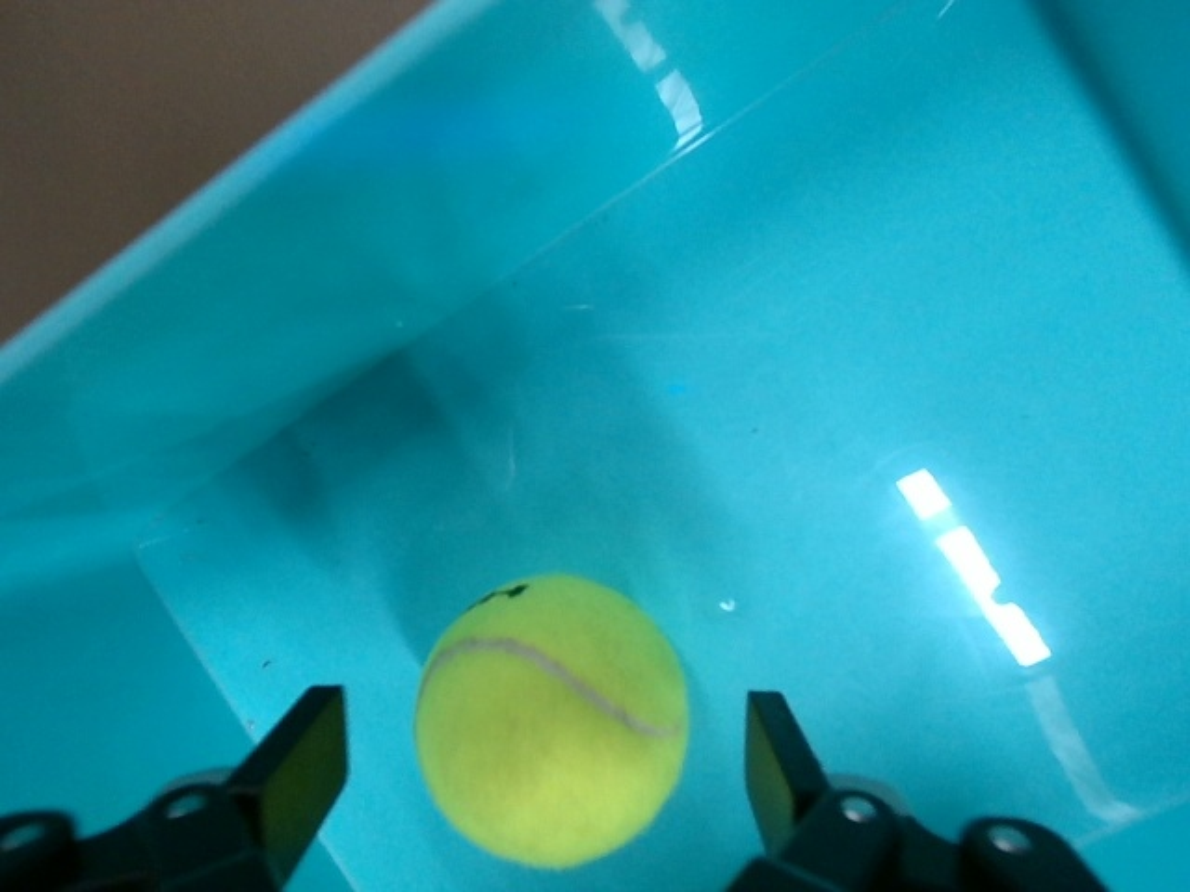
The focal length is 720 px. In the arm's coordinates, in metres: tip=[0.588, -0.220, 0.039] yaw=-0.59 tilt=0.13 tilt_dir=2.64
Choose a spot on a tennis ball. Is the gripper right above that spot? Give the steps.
Tennis ball: pixel (551, 701)
Going straight down, the gripper lands at: (552, 710)
Gap right in the picture ~ 0.002 m
Gap up in the picture ~ 0.009 m
Picture right, in the arm's axes = (cos(yaw), sin(yaw)) = (cos(-0.59), sin(-0.59)) = (0.831, -0.556)
Picture up, in the arm's axes = (-sin(yaw), cos(yaw)) = (0.556, 0.831)
Move = gap right * picture right + gap up * picture up = 0.002 * (0.831, -0.556) + 0.009 * (0.556, 0.831) = (0.007, 0.006) m
New position = tip + move = (0.588, -0.220) + (0.007, 0.006) = (0.595, -0.214) m
Length of the move = sqrt(0.007**2 + 0.006**2) = 0.009 m
Lined up (within 0.02 m)? 0.009 < 0.02, so yes
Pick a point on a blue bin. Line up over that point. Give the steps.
Blue bin: pixel (766, 316)
Going straight down, the gripper lands at: (552, 710)
Gap right in the picture ~ 0.049 m
Gap up in the picture ~ 0.090 m
Picture right, in the arm's axes = (cos(yaw), sin(yaw)) = (cos(-0.59), sin(-0.59)) = (0.831, -0.556)
Picture up, in the arm's axes = (-sin(yaw), cos(yaw)) = (0.556, 0.831)
Move = gap right * picture right + gap up * picture up = 0.049 * (0.831, -0.556) + 0.090 * (0.556, 0.831) = (0.091, 0.048) m
New position = tip + move = (0.588, -0.220) + (0.091, 0.048) = (0.679, -0.172) m
Length of the move = sqrt(0.091**2 + 0.048**2) = 0.103 m
Lined up before the move (within 0.02 m)? 0.103 >= 0.02, so no
